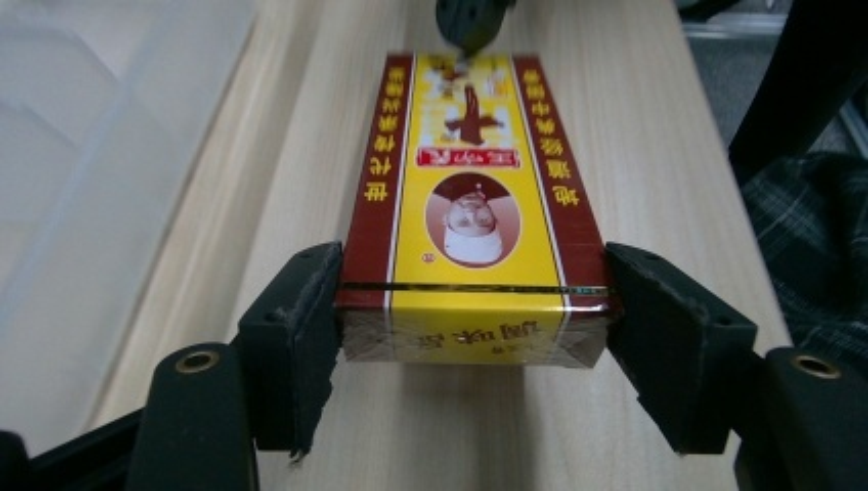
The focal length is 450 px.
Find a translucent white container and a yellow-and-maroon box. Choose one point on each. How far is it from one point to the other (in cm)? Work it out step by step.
Translucent white container: at (119, 66), depth ~ 20.1 cm
Yellow-and-maroon box: at (473, 279), depth ~ 8.5 cm
Gap across the image ~ 17.5 cm
Depth gap = 20.1 - 8.5 = 11.6 cm
Straight-line distance = sqrt(gap across the image**2 + depth gap**2) = sqrt(17.5**2 + 11.6**2) = 21.0 cm
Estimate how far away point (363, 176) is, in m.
0.10
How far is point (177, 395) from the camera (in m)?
0.06
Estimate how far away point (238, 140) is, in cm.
18.0
